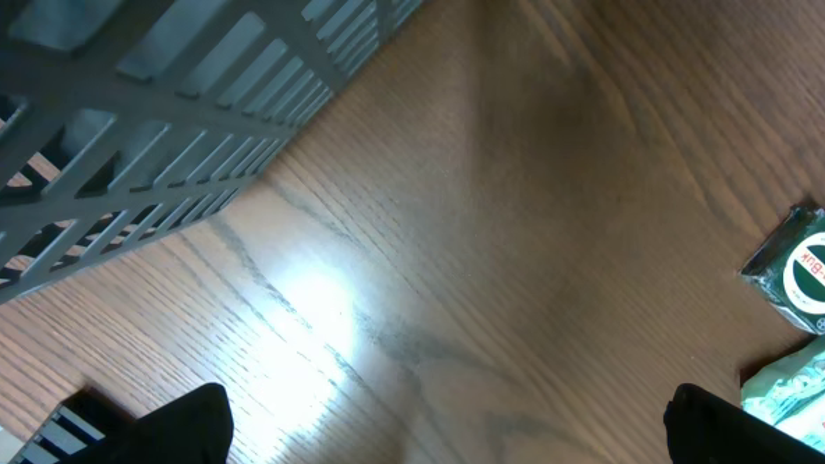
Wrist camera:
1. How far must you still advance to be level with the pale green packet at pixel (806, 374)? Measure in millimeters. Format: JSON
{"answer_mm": 167}
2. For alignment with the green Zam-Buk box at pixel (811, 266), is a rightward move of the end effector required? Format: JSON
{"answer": true}
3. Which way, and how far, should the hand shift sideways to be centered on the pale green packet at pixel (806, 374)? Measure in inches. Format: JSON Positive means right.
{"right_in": 9.7}
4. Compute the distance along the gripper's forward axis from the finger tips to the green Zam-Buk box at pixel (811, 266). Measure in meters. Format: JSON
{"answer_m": 0.192}
